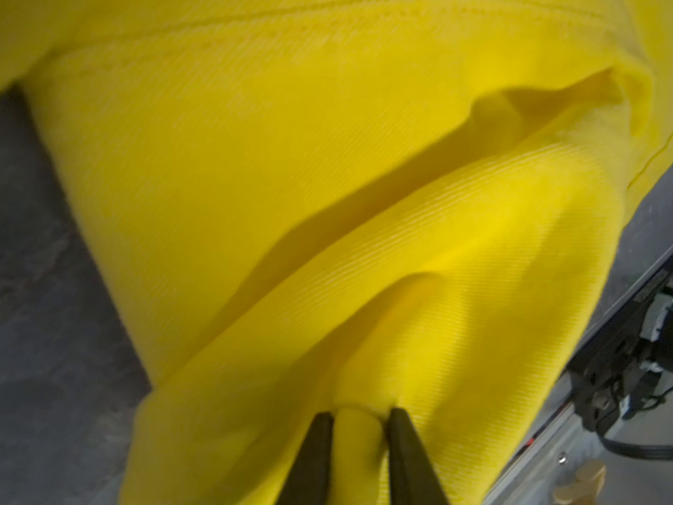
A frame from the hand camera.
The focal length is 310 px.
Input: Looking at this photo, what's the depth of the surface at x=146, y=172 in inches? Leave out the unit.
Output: 3
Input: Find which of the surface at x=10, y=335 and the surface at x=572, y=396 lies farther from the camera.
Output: surface at x=572, y=396
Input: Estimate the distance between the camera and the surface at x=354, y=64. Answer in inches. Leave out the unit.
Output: 3
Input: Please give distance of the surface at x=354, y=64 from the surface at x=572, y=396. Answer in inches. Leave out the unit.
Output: 10
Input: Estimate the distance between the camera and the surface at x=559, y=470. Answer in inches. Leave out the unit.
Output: 9
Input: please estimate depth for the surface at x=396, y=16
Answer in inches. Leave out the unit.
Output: 3
